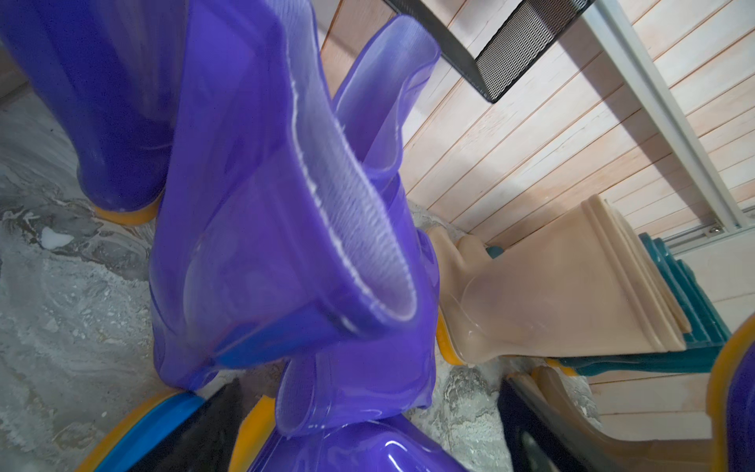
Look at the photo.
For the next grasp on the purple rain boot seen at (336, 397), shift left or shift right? Left.
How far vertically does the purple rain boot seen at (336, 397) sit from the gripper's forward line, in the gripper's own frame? Down: 2.1 inches.
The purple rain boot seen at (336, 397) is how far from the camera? 5.9 inches.
